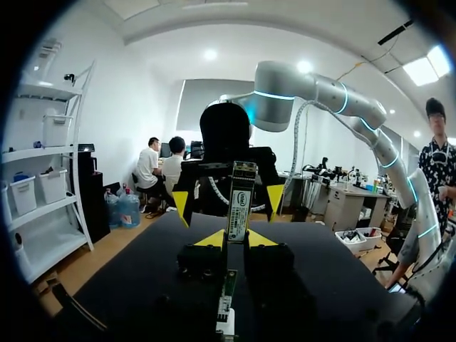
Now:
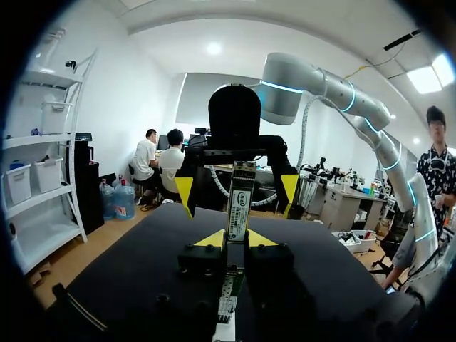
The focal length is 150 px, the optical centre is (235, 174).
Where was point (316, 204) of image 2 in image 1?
[320, 204]
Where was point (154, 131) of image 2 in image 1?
[156, 139]
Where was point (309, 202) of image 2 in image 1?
[313, 203]
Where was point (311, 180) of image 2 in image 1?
[314, 180]
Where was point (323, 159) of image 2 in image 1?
[325, 158]
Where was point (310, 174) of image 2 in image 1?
[313, 174]
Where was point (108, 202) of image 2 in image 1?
[113, 211]
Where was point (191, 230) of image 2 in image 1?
[193, 232]
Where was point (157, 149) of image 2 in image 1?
[160, 156]
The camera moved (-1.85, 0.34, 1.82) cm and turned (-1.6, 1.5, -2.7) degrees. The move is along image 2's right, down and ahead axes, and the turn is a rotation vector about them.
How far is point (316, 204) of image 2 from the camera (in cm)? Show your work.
Match in image 1: (320, 204)
Lens distortion: too large to triangulate
Depth by eye ≈ 229.4 cm
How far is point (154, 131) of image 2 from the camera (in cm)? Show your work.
Match in image 1: (156, 139)
Lens distortion: too large to triangulate
Depth by eye ≈ 206.1 cm
